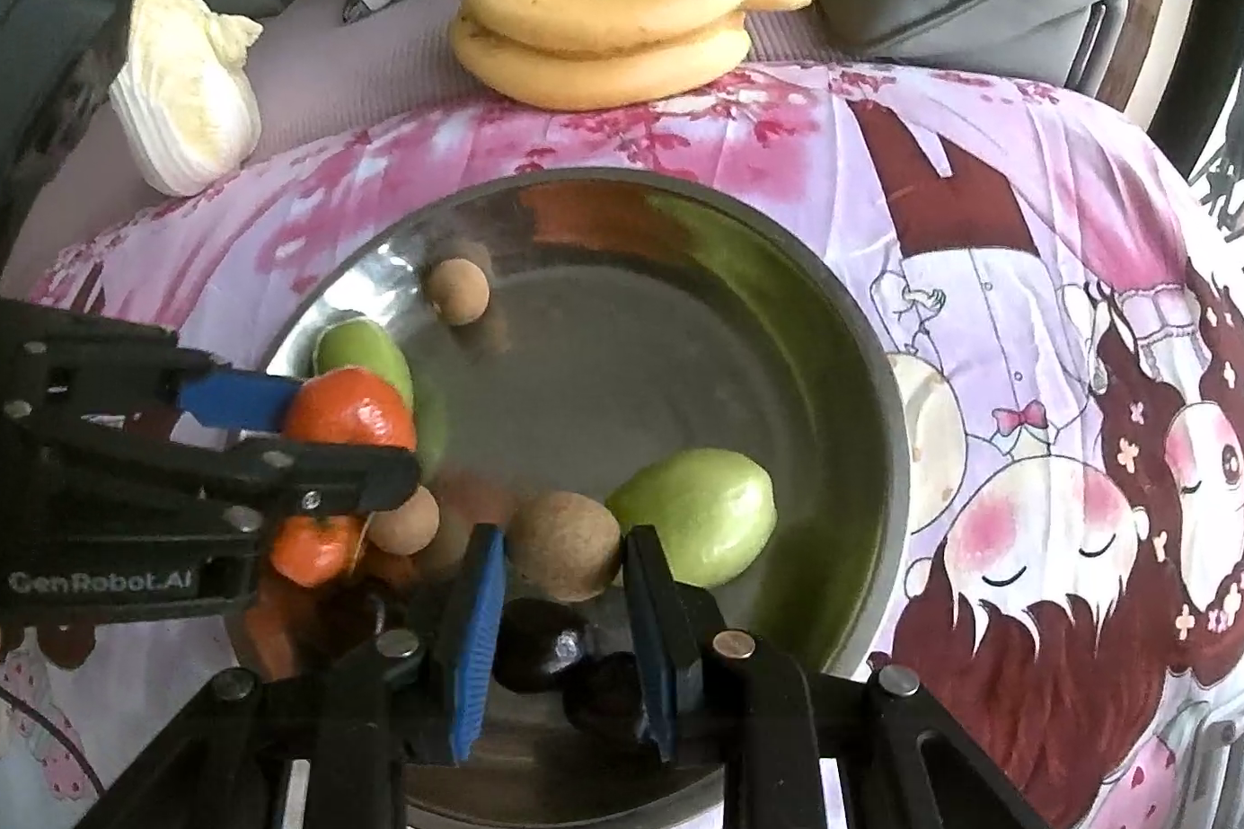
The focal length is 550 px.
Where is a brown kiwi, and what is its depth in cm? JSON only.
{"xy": [566, 544], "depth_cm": 11.6}
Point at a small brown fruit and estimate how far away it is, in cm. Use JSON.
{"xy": [460, 293], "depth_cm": 21.7}
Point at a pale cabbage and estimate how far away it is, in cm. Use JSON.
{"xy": [189, 95], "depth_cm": 30.2}
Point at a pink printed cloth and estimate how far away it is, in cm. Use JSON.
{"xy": [952, 194], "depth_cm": 20.2}
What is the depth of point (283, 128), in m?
0.384
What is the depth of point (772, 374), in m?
0.182
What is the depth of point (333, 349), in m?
0.199
